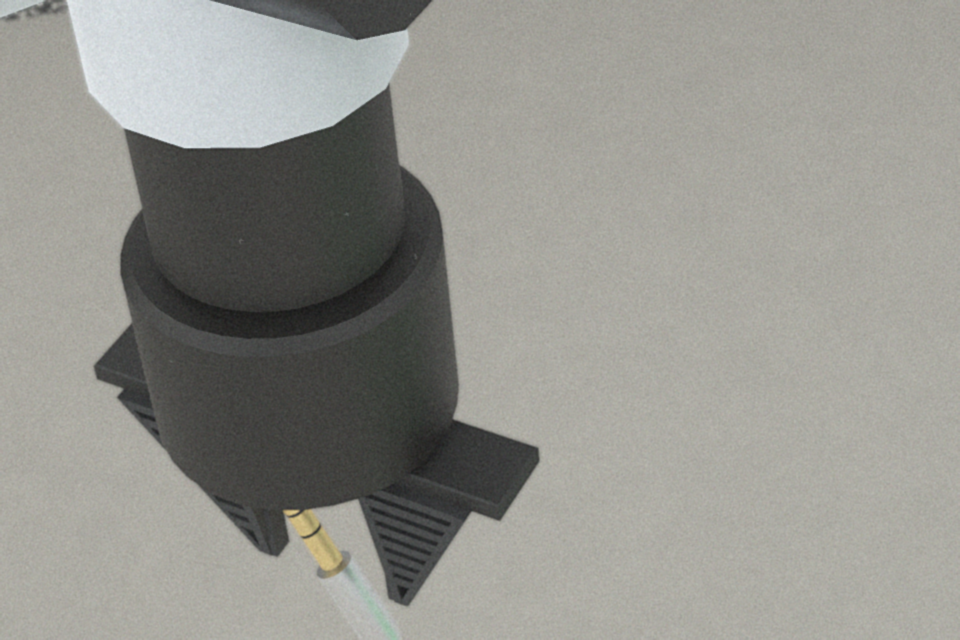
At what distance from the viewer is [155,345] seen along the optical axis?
48.9 centimetres

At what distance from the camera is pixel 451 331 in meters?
0.517

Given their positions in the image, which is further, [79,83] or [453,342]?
[79,83]

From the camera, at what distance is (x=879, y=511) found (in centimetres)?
200.6

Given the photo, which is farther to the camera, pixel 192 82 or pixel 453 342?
pixel 453 342

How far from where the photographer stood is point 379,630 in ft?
1.923

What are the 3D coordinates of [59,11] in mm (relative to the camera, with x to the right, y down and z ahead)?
(-515, -378, 2669)

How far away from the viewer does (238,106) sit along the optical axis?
1.413 feet

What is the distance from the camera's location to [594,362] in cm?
216.8

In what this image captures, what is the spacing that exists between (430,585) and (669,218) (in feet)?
1.909

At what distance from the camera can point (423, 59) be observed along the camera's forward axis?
8.467ft

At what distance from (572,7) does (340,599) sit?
7.006 feet

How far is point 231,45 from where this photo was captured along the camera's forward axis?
420mm

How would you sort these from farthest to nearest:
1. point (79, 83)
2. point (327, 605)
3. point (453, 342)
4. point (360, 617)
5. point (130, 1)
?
point (79, 83)
point (327, 605)
point (360, 617)
point (453, 342)
point (130, 1)

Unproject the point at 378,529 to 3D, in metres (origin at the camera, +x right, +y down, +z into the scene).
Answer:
(-0.025, 0.052, 0.541)

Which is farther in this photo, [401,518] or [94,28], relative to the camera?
[401,518]

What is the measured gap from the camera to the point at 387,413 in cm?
49.8

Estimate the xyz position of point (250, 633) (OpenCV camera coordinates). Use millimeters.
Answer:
(-201, 275, 1906)

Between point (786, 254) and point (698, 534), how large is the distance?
1.385ft

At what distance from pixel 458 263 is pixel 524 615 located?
495mm

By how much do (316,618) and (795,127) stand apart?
0.884 metres

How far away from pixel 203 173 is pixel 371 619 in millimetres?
176

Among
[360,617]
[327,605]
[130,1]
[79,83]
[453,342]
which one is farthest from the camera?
[79,83]
